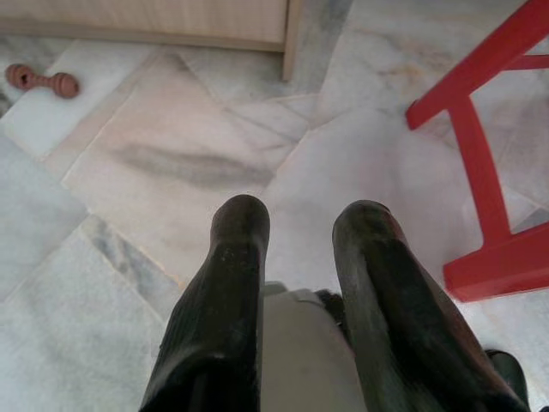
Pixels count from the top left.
[request] Kindly provide the distance between the point at (67, 73) and the point at (305, 98). Use metres. Answer in JSON.
[reply] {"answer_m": 0.401}
[request] Can you tell how far the point at (112, 336) is from the camera (metres)? Answer in JSON.
[reply] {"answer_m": 0.497}
[request] What depth does the camera see the point at (67, 73) at (metres)? Answer in JSON.
[reply] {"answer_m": 0.573}
